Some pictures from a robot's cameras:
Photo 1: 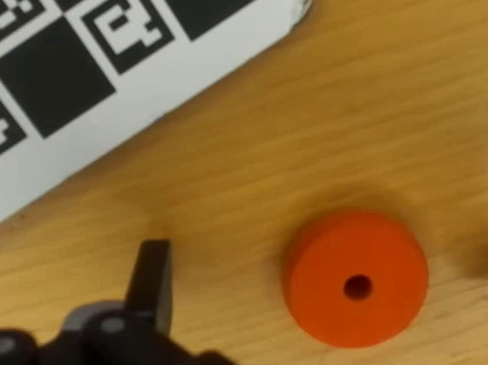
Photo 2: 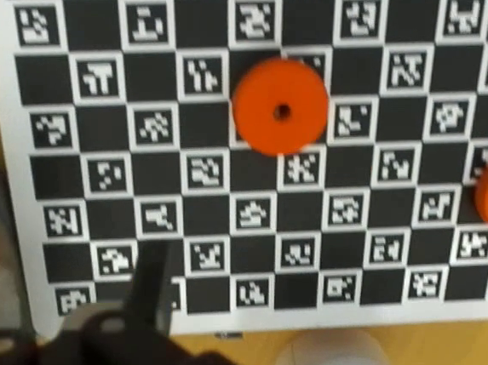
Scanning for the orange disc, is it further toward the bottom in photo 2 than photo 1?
no
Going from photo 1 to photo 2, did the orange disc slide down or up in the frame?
up
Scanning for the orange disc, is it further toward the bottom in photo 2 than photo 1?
no
